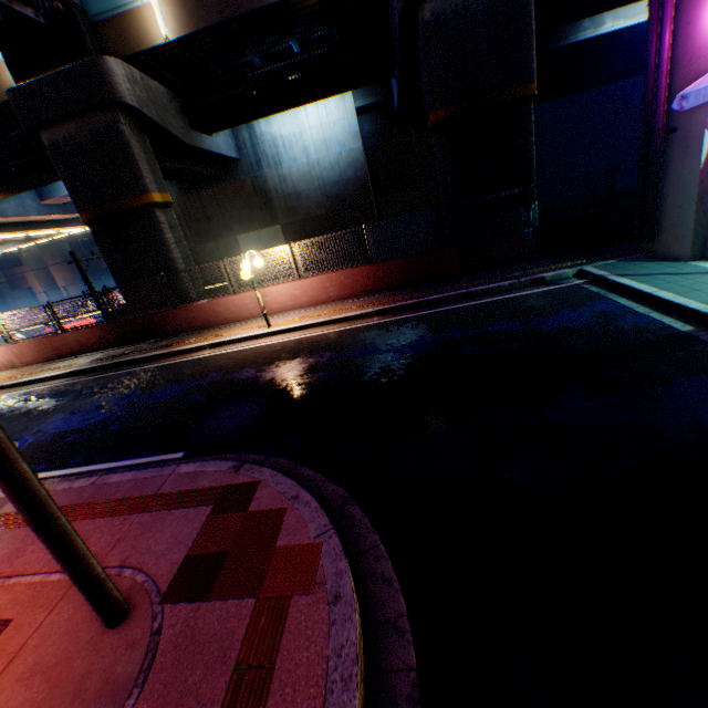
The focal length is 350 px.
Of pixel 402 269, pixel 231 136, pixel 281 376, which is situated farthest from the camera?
pixel 231 136

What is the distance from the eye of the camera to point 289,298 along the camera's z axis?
12680mm

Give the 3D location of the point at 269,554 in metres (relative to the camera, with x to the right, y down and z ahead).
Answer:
(-0.83, 1.97, 3.47)

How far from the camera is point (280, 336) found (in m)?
11.0

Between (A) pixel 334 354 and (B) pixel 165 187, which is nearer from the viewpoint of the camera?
(A) pixel 334 354

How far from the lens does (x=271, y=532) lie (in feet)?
12.2

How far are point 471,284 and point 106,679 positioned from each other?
10.6 m

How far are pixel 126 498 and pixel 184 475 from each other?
0.77m

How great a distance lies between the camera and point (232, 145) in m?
20.3

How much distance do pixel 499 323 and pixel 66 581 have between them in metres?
8.22

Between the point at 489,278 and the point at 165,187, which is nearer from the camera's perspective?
the point at 489,278

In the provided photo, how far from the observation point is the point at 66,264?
59219 millimetres

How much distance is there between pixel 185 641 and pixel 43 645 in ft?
4.69

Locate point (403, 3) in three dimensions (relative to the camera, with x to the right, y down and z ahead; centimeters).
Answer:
(146, -1040, 1052)

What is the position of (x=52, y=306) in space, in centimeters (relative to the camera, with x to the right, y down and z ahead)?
(-1174, -183, 1379)

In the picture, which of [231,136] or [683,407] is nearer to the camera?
[683,407]

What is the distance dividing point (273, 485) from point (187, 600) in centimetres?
143

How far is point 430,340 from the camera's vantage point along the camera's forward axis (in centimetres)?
802

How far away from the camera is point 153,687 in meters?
2.64

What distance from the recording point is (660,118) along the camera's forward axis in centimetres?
782

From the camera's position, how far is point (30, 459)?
23.5 ft

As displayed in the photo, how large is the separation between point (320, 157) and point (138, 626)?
22.5m

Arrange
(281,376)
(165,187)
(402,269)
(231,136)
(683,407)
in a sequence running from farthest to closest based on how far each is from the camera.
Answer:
(231,136) > (165,187) > (402,269) > (281,376) > (683,407)
